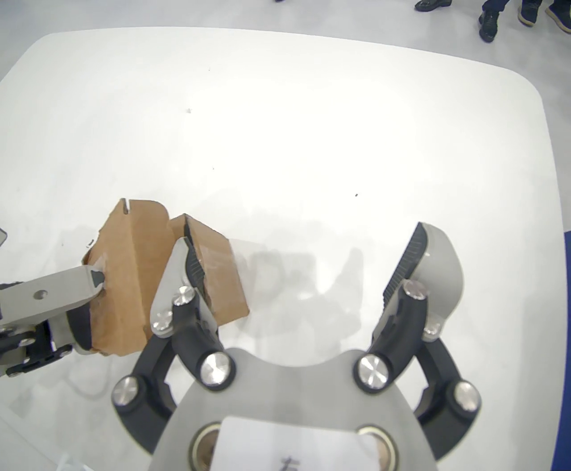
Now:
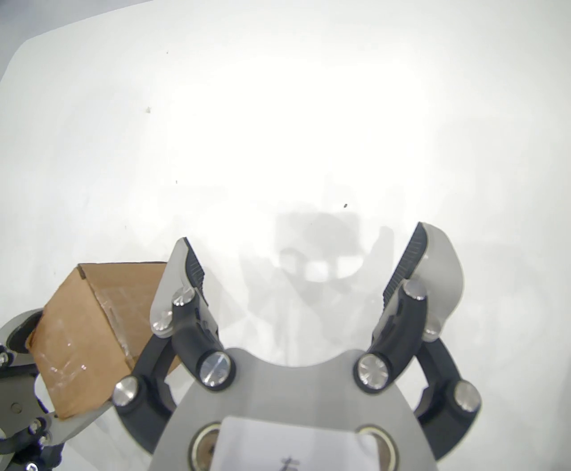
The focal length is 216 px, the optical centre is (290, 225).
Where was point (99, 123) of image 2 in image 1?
[136, 114]
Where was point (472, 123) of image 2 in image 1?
[440, 148]
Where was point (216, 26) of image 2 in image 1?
[254, 59]
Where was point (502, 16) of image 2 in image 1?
[460, 83]
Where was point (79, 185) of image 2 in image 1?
[107, 164]
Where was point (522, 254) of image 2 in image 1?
[478, 233]
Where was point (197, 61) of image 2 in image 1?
[237, 81]
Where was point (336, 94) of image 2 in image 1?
[348, 120]
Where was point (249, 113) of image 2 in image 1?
[281, 124]
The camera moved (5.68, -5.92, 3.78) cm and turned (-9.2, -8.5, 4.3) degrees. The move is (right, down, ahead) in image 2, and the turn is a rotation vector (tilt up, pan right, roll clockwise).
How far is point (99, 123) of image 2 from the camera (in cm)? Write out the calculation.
Match in image 1: (136, 114)
Lens distortion: too large to triangulate
Depth by eye ~ 26.1 cm
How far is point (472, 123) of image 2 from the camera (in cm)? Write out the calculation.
Match in image 1: (440, 148)
Lens distortion: small
Corrected for the turn = (440, 148) rotated by (9.2, 8.5, -4.3) degrees = (501, 77)
Shift in y = 77 - 123 = -46 px
Pixels from centre = 77 - 225 = -148 px
Depth = (focal length * move down - pixels from centre * move ahead) / shift = (216 * (-5.92) - (-148) * 3.78) / (-46) = (-1278.72 - (-559.44)) / (-46) = -719.28 / (-46) = 15.6 cm
